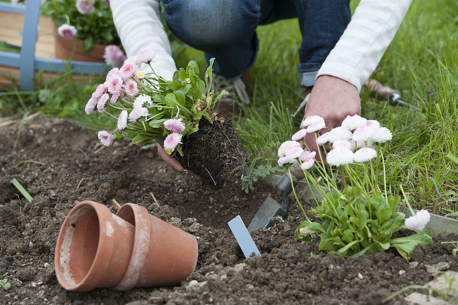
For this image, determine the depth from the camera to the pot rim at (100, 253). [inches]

26.5

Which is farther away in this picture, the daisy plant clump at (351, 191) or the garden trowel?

garden trowel

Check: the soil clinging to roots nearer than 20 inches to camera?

no

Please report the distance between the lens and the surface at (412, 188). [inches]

32.0

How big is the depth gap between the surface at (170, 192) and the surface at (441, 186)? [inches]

5.6

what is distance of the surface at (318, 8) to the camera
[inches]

37.7

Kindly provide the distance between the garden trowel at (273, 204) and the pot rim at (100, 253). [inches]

10.1

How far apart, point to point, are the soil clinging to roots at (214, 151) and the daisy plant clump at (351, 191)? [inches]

7.6

